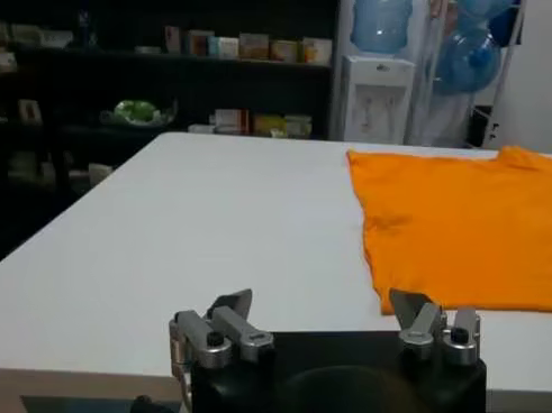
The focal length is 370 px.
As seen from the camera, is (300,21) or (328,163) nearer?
(328,163)

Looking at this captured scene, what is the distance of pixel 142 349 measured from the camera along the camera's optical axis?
0.302m

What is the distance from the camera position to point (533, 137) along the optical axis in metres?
2.077

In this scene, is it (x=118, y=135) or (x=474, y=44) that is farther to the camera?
(x=118, y=135)

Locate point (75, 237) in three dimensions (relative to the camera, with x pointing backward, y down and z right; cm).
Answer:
(-44.6, 3.6, -23.0)

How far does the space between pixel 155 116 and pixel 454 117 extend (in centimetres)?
164.0

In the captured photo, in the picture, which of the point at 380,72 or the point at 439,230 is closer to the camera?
the point at 439,230

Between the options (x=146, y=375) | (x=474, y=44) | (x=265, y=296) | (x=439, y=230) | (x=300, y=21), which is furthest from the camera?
(x=300, y=21)

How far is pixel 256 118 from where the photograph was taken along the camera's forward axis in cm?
205.2

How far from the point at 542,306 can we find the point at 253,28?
1.950m

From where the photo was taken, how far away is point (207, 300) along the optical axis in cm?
35.4

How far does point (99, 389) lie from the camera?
29.0 cm

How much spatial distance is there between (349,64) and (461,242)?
1.428 meters

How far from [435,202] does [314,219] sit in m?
0.189

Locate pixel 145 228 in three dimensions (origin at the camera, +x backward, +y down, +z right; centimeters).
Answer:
(-46.7, 2.7, -15.8)

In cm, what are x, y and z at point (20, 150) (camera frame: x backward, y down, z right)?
(-216.1, -30.8, -141.0)

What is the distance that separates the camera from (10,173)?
2.206 metres

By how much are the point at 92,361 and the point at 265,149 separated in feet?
1.683

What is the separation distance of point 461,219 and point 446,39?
1497 mm

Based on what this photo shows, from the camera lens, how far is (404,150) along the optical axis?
29.66 inches

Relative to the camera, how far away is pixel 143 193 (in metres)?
0.551

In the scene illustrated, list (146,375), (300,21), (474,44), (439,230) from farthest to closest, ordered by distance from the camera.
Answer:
(300,21)
(474,44)
(439,230)
(146,375)

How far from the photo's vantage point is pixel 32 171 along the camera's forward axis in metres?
2.195
